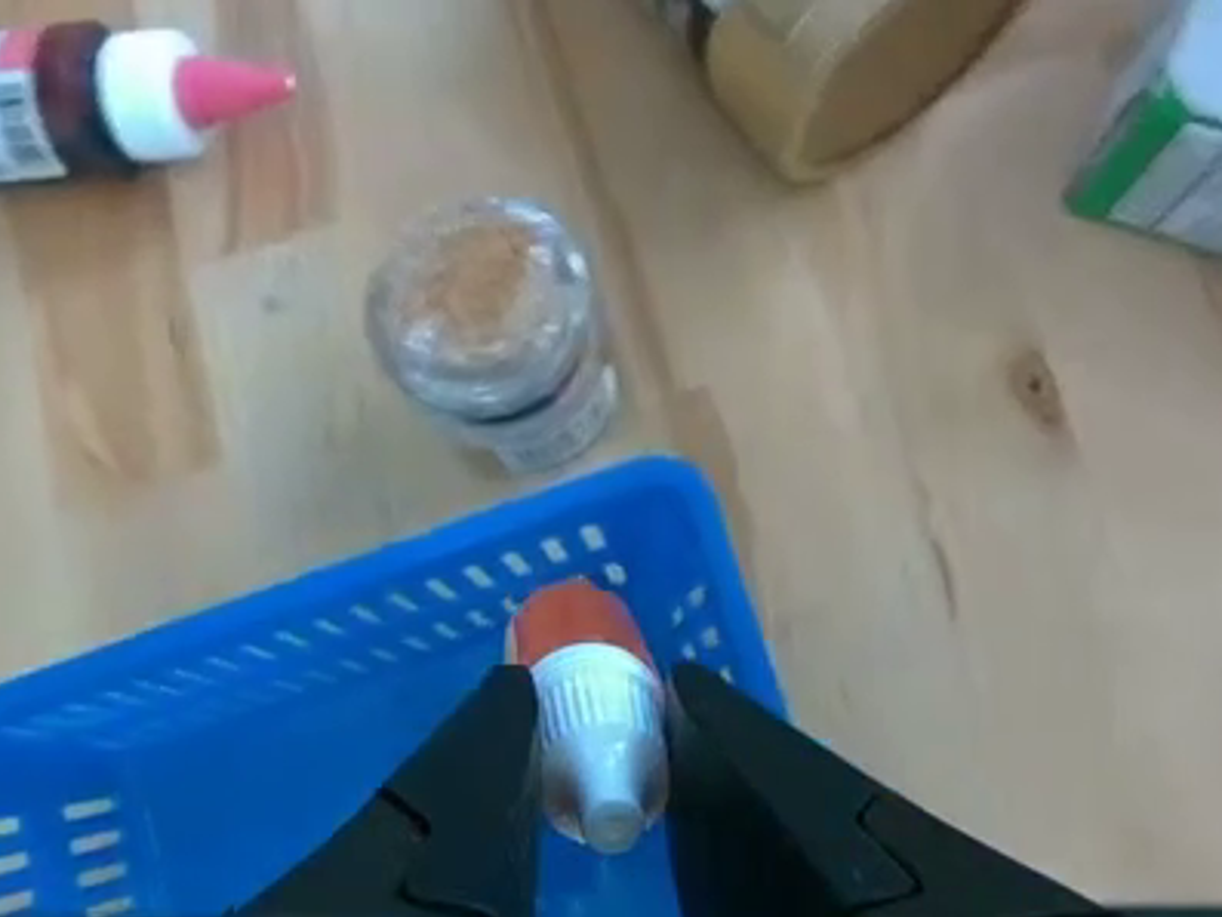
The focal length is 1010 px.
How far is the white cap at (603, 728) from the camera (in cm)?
10.8
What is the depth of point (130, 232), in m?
0.249
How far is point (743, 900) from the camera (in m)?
0.077
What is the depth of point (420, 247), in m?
0.167
